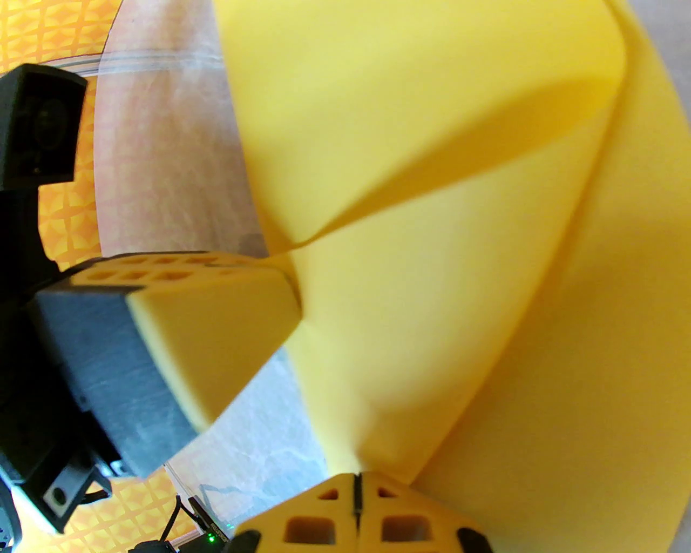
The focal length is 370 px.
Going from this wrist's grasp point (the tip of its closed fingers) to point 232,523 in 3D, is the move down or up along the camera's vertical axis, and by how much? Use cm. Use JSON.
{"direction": "down", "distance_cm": 16.7}

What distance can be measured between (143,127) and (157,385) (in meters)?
0.19

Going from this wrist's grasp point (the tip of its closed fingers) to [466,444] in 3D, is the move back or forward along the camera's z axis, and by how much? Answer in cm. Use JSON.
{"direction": "back", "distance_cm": 2.4}

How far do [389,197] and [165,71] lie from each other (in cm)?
16.3

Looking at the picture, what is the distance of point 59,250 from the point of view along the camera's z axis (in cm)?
44.5

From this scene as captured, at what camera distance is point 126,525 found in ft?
1.69

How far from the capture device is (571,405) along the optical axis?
5.1 cm

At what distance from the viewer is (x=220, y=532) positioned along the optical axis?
36.5 centimetres

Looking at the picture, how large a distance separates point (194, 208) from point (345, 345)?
0.10 m

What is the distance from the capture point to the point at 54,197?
1.397ft

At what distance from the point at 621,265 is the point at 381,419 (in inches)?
2.39

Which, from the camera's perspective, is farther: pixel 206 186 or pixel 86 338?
pixel 206 186

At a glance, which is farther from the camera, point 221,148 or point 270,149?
point 221,148

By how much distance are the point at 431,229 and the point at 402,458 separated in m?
0.05

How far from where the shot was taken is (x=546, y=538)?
0.06 m

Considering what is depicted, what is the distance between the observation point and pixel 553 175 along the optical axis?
0.04 m

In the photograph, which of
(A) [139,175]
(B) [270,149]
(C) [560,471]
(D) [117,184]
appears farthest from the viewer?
(D) [117,184]

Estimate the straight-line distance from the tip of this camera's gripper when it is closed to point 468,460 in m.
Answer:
0.04

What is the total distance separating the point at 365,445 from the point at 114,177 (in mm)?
341

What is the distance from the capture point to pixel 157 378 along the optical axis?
2.62 inches

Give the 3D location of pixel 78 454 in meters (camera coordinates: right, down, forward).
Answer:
(-0.084, 0.049, 0.077)

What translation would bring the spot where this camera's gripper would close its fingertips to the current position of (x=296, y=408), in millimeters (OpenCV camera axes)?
(-20, -12, 25)

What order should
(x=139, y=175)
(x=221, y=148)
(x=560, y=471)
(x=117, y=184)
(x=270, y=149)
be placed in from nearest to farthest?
1. (x=560, y=471)
2. (x=270, y=149)
3. (x=221, y=148)
4. (x=139, y=175)
5. (x=117, y=184)

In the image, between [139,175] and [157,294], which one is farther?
[139,175]

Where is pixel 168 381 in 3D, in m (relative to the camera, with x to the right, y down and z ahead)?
(-0.038, 0.018, 0.067)

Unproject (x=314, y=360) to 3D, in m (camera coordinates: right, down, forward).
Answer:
(-0.009, 0.017, 0.095)

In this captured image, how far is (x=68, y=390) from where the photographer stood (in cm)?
7.2
